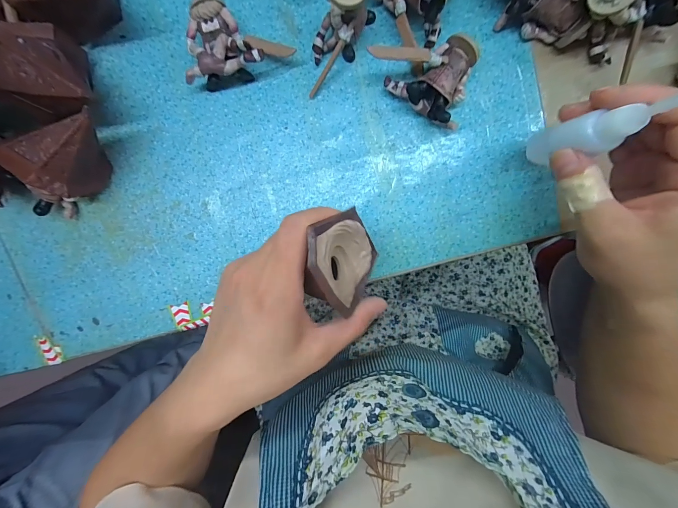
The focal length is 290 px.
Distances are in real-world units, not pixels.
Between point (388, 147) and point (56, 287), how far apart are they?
0.332 m

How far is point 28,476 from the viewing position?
41.2cm

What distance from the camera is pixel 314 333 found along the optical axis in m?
0.178

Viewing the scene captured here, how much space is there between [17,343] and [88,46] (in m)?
0.283

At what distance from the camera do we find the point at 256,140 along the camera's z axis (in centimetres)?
24.8

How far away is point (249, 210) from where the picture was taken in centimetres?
25.6

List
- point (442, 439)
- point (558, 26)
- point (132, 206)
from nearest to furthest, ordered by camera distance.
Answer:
point (442, 439)
point (558, 26)
point (132, 206)

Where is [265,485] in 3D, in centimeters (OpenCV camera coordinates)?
(-4.7, 14.9, 18.6)

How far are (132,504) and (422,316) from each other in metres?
0.321

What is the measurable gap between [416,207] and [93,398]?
30.88 inches

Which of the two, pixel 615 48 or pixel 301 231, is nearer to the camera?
pixel 301 231

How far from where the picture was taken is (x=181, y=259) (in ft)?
0.869

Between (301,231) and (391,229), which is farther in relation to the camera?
(391,229)

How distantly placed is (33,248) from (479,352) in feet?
1.584

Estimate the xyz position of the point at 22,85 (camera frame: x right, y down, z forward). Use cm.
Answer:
(-22.7, -12.1, 20.8)

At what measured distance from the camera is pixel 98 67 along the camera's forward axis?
24.8 centimetres

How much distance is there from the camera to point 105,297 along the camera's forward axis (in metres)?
0.273

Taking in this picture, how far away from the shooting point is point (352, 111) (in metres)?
0.242

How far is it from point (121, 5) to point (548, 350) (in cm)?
58.9

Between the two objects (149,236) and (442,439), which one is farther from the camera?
(149,236)

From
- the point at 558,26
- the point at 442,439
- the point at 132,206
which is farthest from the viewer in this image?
the point at 132,206

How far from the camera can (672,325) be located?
19.6 cm

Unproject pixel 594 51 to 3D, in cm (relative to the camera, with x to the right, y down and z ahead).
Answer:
(19.3, -15.3, 21.9)
